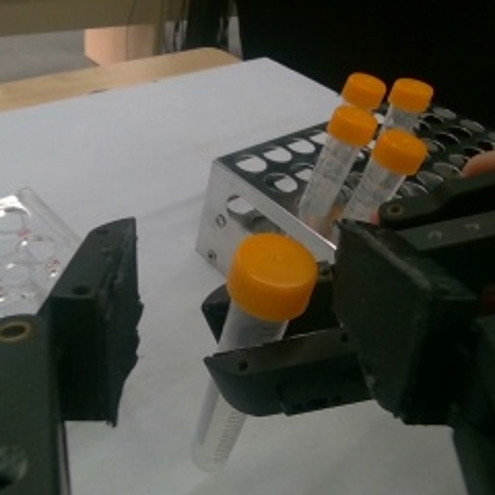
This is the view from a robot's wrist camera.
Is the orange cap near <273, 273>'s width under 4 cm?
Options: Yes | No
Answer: Yes
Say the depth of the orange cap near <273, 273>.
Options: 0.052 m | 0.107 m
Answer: 0.107 m
